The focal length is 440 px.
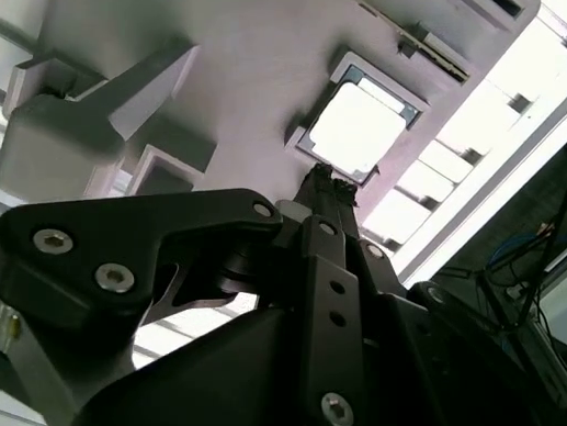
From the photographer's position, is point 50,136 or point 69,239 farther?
point 50,136

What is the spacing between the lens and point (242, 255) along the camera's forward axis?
4.46 inches

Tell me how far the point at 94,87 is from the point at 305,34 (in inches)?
4.47

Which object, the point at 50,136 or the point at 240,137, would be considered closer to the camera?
the point at 50,136

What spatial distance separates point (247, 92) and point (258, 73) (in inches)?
0.51

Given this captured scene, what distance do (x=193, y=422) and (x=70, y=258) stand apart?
1.36 inches

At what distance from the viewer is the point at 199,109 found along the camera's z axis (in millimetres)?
256

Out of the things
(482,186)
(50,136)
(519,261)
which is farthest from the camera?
(519,261)

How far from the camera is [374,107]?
23.7 cm

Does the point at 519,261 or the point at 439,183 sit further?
the point at 519,261

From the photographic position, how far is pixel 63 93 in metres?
0.24

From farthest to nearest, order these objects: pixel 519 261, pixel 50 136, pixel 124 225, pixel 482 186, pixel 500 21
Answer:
pixel 519 261 → pixel 482 186 → pixel 500 21 → pixel 50 136 → pixel 124 225

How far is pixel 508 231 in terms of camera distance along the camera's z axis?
1.28 meters

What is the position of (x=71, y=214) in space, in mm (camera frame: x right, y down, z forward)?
(-40, 0, 82)

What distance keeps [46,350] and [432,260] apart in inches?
11.23

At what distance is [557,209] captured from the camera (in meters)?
1.24

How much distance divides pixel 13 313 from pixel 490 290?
49.87 inches

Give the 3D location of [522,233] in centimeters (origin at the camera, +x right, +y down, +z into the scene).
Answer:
(71.4, 6.0, 128.0)

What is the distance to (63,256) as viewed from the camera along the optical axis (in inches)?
2.88

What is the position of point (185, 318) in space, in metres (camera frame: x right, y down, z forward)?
(-0.078, 0.085, 0.349)

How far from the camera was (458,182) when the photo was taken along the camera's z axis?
284 mm

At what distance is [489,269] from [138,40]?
1216 millimetres

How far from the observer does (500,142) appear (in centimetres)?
26.7
